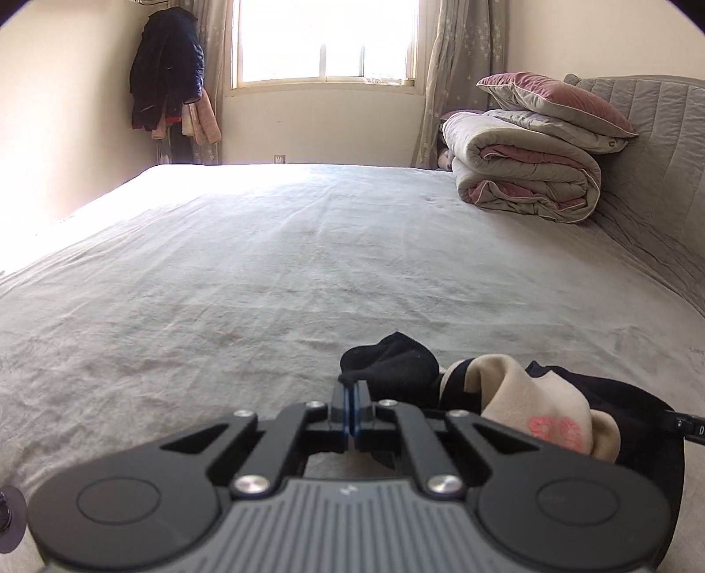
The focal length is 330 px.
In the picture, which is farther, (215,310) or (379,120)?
(379,120)

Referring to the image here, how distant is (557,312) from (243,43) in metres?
2.793

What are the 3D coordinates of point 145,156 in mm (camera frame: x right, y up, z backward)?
(-1571, 1198, -2002)

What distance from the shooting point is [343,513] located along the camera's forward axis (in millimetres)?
53

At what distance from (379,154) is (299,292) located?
7.049 feet

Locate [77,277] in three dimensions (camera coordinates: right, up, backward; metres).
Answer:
(-0.564, 0.068, -0.513)

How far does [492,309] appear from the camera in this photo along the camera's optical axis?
0.465 metres

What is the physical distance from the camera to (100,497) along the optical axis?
45 millimetres

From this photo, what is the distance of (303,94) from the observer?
2052mm

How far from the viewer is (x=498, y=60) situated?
5.621 feet

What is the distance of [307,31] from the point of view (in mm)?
1845

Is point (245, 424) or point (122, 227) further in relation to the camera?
point (122, 227)

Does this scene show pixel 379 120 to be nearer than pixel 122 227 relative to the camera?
No

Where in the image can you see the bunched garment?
(520,396)

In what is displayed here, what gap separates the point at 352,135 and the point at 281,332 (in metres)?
2.245

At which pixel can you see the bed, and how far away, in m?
(308,264), 0.564 m

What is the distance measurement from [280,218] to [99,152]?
1.837m

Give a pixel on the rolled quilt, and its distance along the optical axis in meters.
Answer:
(524, 180), 0.877 meters

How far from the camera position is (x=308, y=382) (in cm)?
33.9

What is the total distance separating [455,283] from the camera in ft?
1.727
